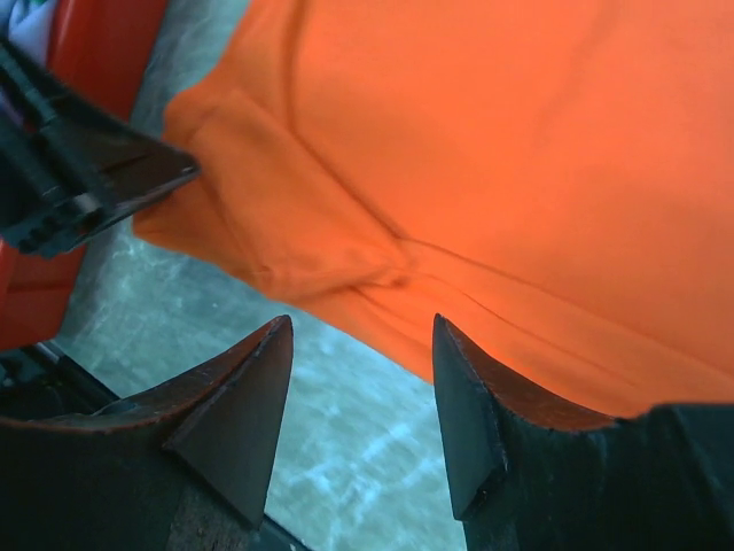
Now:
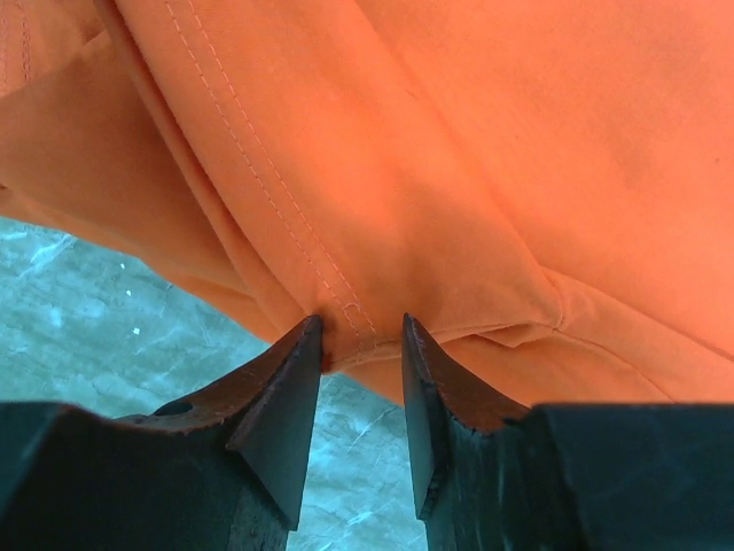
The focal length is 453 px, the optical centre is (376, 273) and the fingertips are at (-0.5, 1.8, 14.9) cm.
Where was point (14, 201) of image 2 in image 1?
[163, 237]
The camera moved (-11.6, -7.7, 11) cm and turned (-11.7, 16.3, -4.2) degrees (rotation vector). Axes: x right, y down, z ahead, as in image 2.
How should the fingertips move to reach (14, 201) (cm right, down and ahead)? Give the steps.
Same point in image 1: (163, 237)
Lens distortion: small
Corrected for the turn = (163, 237) rotated by (11.7, -16.3, 4.2) degrees = (-33, 96)
Disparity in y = 96 - 201 = -105 px
Pixels from centre = 96 - 273 = -177 px
Depth = (focal length * move down - pixels from centre * move ahead) / disparity = (453 * (-7.7) - (-177) * 11) / (-105) = (-3488.1 - (-1947)) / (-105) = -1541.1 / (-105) = 14.7 cm
Right of the camera ~ -11.9 cm
Down from the camera ~ -2.4 cm
Offset = (right, down, depth) - fingertips = (-11.9, -2.4, 14.7) - (-0.5, 1.8, 14.9) = (-11.4, -4.2, -0.2) cm
Between the fingers? no
